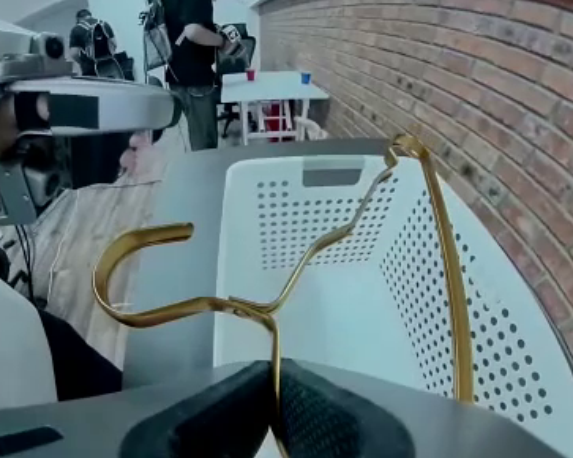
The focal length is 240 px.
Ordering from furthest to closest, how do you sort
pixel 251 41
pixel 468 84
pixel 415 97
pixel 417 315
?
pixel 251 41
pixel 415 97
pixel 468 84
pixel 417 315

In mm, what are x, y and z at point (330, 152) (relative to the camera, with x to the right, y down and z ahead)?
(141, -244, 742)

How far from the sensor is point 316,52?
1.37 metres

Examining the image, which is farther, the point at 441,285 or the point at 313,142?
the point at 313,142

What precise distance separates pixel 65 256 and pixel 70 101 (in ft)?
6.10

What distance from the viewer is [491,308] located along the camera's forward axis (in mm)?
187

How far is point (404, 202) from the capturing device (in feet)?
1.07

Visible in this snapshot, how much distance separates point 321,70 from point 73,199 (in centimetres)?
228.7

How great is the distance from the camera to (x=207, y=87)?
131.1 cm

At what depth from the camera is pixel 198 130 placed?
4.923 feet

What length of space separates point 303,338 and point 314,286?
91 mm

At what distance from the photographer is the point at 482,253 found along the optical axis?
0.672 ft

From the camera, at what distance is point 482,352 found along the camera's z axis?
7.45 inches

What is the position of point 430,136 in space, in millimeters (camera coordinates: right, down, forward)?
(449, -292, 668)

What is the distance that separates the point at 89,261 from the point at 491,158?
198.7 cm

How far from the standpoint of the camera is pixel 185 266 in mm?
423

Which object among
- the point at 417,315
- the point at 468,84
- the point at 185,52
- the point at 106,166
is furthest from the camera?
the point at 185,52

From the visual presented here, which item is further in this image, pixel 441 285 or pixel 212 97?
pixel 212 97

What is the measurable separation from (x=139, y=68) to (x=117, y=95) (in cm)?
425.1

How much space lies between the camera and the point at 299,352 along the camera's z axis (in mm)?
313

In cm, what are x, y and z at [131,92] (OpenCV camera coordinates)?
(-8.6, -7.8, 11.1)

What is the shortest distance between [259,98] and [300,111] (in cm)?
27.2

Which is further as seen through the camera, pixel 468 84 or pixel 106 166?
pixel 468 84
